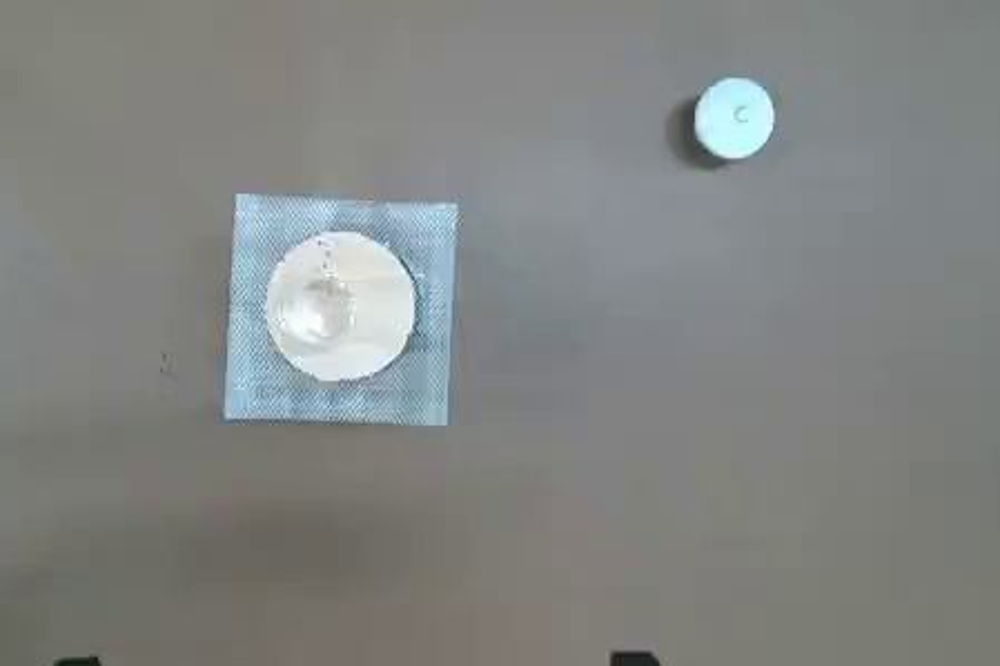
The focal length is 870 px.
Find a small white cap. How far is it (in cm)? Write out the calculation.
Pixel: (733, 110)
Edge pixels: (734, 79), (734, 159)
Apparent span = 159 - 79 = 80 px
Actual span ~ 5.2 cm
Distance = focal length * actual span / apparent span = 870 * 5.2 / 80 = 56.5 cm
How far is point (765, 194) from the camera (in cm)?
59.0
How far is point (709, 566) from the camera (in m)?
0.608
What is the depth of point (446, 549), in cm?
61.3
